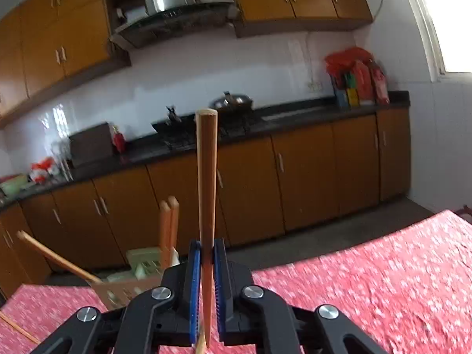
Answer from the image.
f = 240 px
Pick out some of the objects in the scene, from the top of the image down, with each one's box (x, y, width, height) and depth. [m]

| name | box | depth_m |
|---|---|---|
| wooden cabinet | [377, 108, 34, 93] | 1.318 |
| wooden cabinet | [333, 115, 46, 100] | 1.366 |
| wooden cabinet | [272, 124, 67, 106] | 1.408 |
| wooden cabinet | [218, 137, 66, 108] | 1.472 |
| wooden cabinet | [147, 153, 81, 102] | 1.440 |
| wooden cabinet | [94, 166, 65, 89] | 1.489 |
| wooden cabinet | [53, 181, 71, 88] | 1.504 |
| wooden cabinet | [0, 204, 51, 80] | 1.389 |

